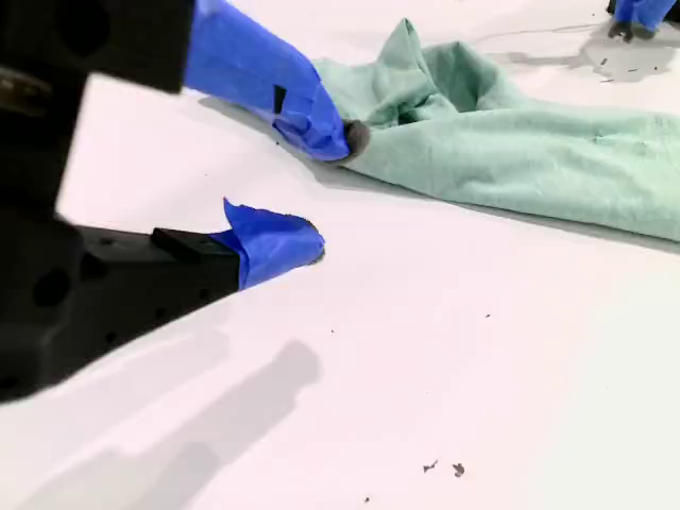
If you measured straight from the surface at <528, 333> to the surface at <170, 198> with a ruler, what would you get (centimeters)? Answer: 16.2 centimeters
Please estimate how far the surface at <487, 199> lies from the surface at <459, 390>. Give it in centimeters. Answer: 8.7 centimeters
Roughly how far is the surface at <632, 341> from the surface at <619, 384> in the actual scene (centimeters)? Answer: 1.7 centimeters
Depth estimate for the surface at <428, 481>, please. Give it in centimeters. Answer: 10.9 centimeters
I'm trying to figure out if the surface at <619, 384> or the surface at <487, 199> is closer to the camera. Which? Answer: the surface at <619, 384>
So how far away from us is the surface at <170, 198> in this picture (centimeters)? Answer: 20.8 centimeters
Find the distance between the surface at <528, 333> and the camera. Give it in centimeters. Answer: 13.9 centimeters
From where this photo was taken, how far away is the surface at <632, 341> (centimeters)? Answer: 13.5 centimeters
